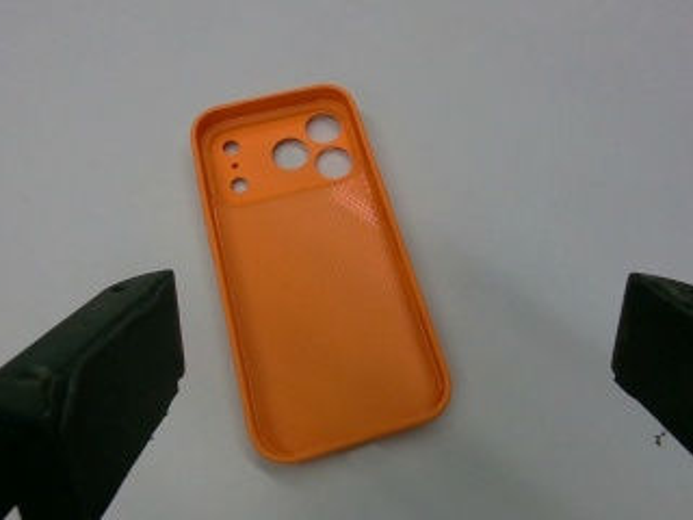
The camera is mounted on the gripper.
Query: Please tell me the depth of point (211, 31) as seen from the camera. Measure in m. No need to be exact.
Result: About 0.25 m.
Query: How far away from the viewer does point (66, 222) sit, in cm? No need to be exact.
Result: About 21 cm.
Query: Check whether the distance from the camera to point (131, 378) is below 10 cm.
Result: Yes.
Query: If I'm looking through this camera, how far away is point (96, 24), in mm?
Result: About 252 mm.
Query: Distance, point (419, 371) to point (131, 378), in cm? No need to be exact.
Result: About 13 cm.
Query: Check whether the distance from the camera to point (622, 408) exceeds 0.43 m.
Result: No.
